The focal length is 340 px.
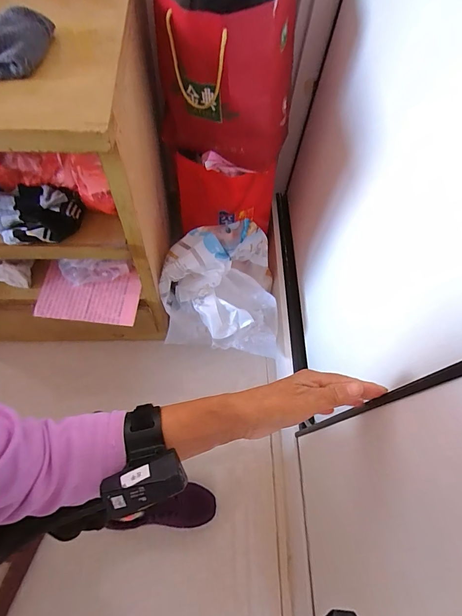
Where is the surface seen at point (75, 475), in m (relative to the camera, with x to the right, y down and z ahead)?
(-0.141, 0.151, 0.314)

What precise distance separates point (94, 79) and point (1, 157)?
0.232m

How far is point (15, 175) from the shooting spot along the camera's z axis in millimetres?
526

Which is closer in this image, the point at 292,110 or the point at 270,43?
the point at 270,43

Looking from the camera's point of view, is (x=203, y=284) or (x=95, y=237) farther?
(x=203, y=284)

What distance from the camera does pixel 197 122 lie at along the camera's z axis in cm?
63.3

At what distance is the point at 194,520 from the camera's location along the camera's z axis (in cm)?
73.1

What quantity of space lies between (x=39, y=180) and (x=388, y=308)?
1.014m

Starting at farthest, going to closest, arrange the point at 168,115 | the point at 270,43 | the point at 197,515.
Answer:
the point at 197,515 → the point at 168,115 → the point at 270,43

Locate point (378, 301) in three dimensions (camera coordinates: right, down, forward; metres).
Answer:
(0.473, -0.024, 1.118)

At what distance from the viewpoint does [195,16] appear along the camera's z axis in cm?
44.2

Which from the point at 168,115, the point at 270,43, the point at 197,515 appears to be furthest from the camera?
the point at 197,515

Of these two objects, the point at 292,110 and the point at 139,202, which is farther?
the point at 292,110

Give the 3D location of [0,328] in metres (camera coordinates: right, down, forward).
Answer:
(-0.552, 0.047, 0.810)

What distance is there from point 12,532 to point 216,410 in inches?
11.39

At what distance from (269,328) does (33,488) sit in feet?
1.773

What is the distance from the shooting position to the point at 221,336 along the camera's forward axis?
76.0 cm

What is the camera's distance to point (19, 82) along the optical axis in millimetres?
370

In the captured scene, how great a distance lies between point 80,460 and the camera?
12.42 inches

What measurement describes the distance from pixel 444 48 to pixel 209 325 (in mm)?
935

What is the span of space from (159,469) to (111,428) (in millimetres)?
67

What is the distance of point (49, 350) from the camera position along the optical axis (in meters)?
0.940

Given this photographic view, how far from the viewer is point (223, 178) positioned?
28.60 inches
